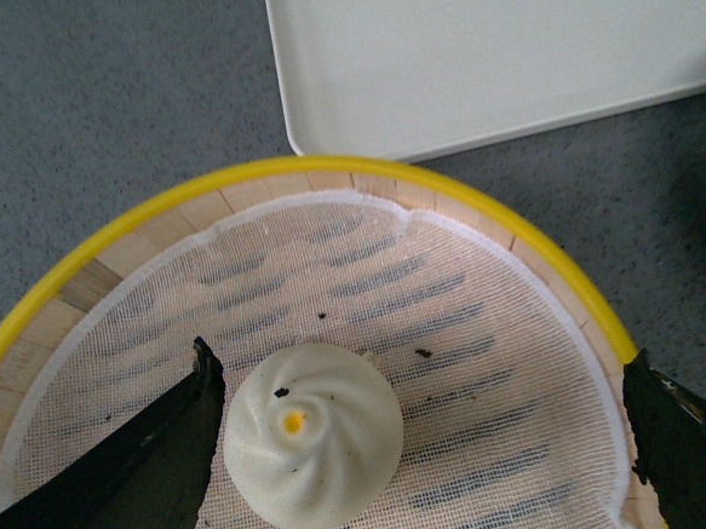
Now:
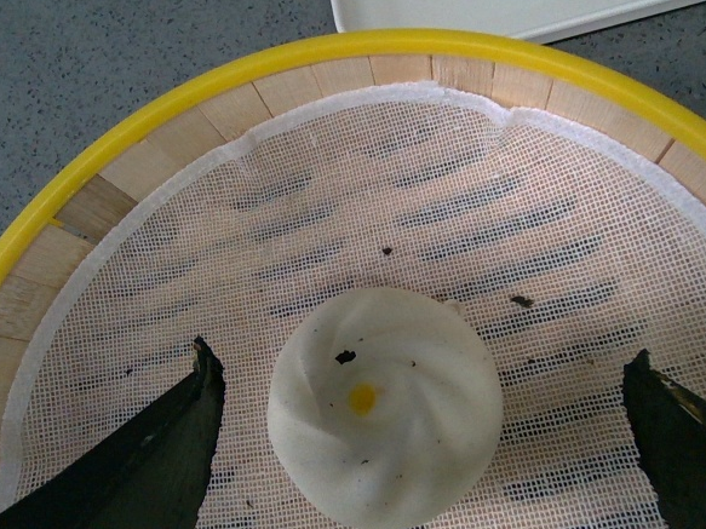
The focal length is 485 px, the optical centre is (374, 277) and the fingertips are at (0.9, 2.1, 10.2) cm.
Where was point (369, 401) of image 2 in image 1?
[298, 424]
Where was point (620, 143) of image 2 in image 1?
[486, 236]
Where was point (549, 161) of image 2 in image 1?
[442, 247]
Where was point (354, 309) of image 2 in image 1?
[290, 359]
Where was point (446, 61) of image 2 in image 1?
[362, 176]
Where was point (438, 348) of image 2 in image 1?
[352, 385]
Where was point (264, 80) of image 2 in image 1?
[228, 188]
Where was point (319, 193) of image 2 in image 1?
[269, 271]
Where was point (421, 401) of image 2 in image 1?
[336, 424]
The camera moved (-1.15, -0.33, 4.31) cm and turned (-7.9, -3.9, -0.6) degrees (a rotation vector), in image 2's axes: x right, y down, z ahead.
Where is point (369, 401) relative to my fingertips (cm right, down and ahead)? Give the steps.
Same point in image 1: (298, 424)
Lens distortion: small
With the camera's turn undone = (298, 424) rotated by (7.9, 3.9, 0.6) degrees = (332, 352)
Shift in y = 352 − 401 = -49 px
Pixels from centre = 352 − 277 = 75 px
Depth = (focal length × move down − pixels from centre × move ahead) / shift = (485 × (-0.33) − 75 × 4.31) / (-49) = (-160.05 − 323.25) / (-49) = -483.3 / (-49) = 9.9 cm
Right of the camera = (x − centre x) × depth / focal length = (369 − 374) × 9.9 / 485 = -0.1 cm
Down from the camera = (y − centre y) × depth / focal length = (401 − 277) × 9.9 / 485 = 2.5 cm
Offset = (right, down, depth) − fingertips = (-0.1, 2.5, 9.9) − (0.9, 2.1, 10.2) = (-1.0, 0.4, -0.3) cm
Between the fingers? yes
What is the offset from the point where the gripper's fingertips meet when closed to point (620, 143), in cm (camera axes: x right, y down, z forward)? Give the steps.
Same point in image 1: (486, 236)
Lens distortion: small
With the camera's turn undone = (486, 236) rotated by (7.9, 3.9, 0.6) degrees = (525, 167)
Shift in x = 525 − 620 = -95 px
Pixels from centre = 525 − 374 = 151 px
Depth = (focal length × move right − pixels from centre × move ahead) / shift = (485 × (-1.15) − 151 × 4.31) / (-95) = (-557.75 − 650.81) / (-95) = -1208.56 / (-95) = 12.7 cm
Right of the camera = (x − centre x) × depth / focal length = (620 − 374) × 12.7 / 485 = 6.4 cm
Down from the camera = (y − centre y) × depth / focal length = (143 − 277) × 12.7 / 485 = -3.5 cm
Offset = (right, down, depth) − fingertips = (6.4, -3.5, 12.7) − (0.9, 2.1, 10.2) = (5.5, -5.6, 2.5) cm
Between the fingers? no
